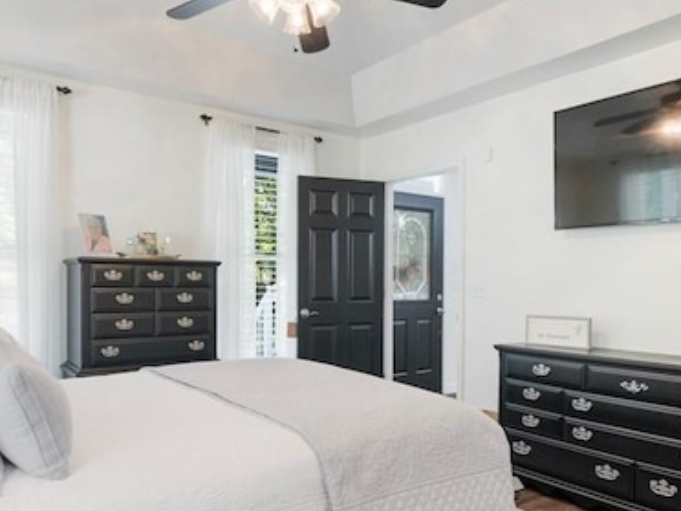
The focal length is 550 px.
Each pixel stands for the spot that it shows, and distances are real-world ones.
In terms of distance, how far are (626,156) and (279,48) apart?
8.35ft

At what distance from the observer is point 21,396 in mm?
1219

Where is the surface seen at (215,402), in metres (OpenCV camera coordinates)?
(-0.47, 0.54, 1.98)

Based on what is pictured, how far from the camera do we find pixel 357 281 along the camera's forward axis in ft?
16.3

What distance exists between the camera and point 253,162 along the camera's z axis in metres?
4.69

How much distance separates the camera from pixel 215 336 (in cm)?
387

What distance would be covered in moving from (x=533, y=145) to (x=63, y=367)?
3627 mm

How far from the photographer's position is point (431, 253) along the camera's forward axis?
6.18 meters

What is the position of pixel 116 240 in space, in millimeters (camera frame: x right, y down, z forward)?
(-1670, -103, 3994)

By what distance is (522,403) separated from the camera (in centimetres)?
334

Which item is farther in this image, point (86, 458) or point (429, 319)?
point (429, 319)

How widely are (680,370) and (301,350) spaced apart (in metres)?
2.76

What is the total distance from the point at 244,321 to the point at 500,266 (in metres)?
2.08

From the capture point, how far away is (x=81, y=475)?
124 centimetres

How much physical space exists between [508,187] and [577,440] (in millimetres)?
1902

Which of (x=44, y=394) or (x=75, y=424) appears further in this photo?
(x=75, y=424)

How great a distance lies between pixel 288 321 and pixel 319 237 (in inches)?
31.0

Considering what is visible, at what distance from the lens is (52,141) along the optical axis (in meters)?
3.69

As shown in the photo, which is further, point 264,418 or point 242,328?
point 242,328

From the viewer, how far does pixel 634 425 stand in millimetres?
2833

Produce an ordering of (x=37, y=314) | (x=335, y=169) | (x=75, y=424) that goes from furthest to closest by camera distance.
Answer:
(x=335, y=169), (x=37, y=314), (x=75, y=424)

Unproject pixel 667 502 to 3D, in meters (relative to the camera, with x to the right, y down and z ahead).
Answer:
(1.57, 1.20, 2.70)

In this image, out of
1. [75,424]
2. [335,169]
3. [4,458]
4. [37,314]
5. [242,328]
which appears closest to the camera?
[4,458]
